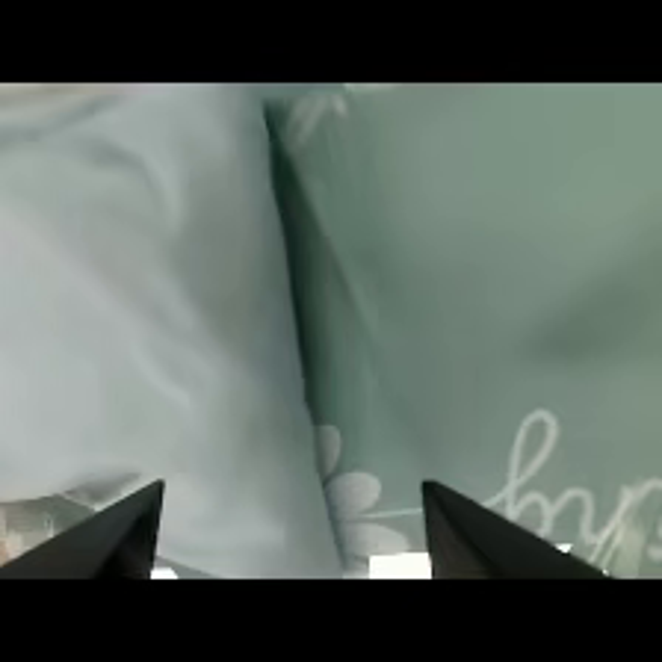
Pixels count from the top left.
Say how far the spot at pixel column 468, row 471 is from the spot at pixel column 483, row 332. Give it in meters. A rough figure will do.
Roughly 0.04 m
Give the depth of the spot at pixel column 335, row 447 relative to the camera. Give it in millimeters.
Roughly 215 mm
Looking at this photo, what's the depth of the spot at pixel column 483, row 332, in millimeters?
Roughly 164 mm
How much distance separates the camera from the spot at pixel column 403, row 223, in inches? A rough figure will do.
Roughly 7 in
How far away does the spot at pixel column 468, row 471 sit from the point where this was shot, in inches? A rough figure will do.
Roughly 7 in
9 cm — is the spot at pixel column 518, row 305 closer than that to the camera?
Nope
